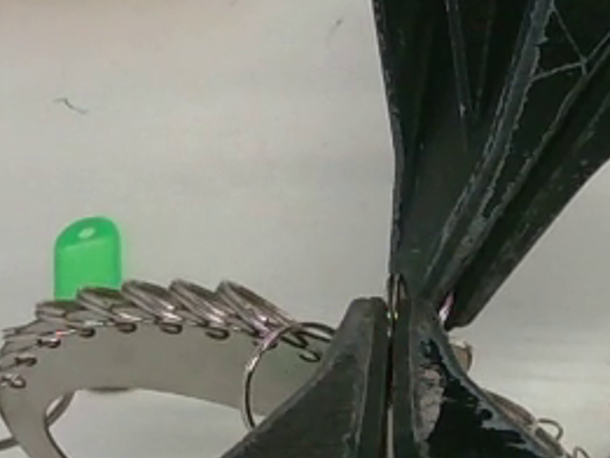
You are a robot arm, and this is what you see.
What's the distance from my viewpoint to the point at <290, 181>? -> 32.2 centimetres.
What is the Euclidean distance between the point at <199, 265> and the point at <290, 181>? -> 4.4 centimetres.
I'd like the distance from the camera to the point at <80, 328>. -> 17.1 centimetres.
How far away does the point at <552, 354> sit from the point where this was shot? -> 26.0 centimetres.
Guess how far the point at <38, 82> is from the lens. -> 37.9 centimetres.
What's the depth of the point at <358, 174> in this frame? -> 31.9 centimetres.
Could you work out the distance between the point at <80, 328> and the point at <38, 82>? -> 23.2 centimetres.
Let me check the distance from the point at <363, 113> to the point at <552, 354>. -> 12.2 centimetres.
